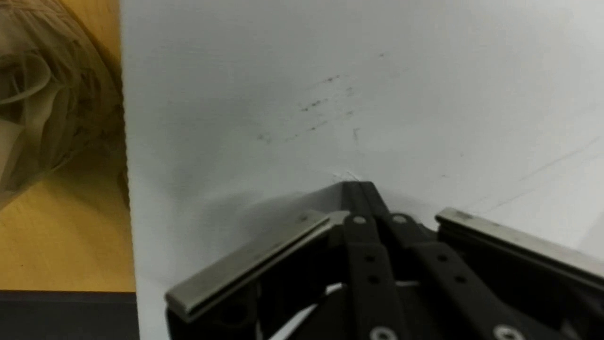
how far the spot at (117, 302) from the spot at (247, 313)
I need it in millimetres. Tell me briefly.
The spot at (117, 302) and the spot at (247, 313) are 450 millimetres apart.
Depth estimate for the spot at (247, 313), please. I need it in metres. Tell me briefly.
The camera is separated from the spot at (247, 313) by 0.087 metres.
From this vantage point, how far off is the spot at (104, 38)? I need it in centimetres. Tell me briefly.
The depth of the spot at (104, 38) is 28.8 centimetres.
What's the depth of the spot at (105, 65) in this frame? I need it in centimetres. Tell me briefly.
From where the picture was taken, the spot at (105, 65) is about 29.7 centimetres away.
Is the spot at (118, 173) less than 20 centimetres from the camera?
No
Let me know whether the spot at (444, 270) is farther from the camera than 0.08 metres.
Yes
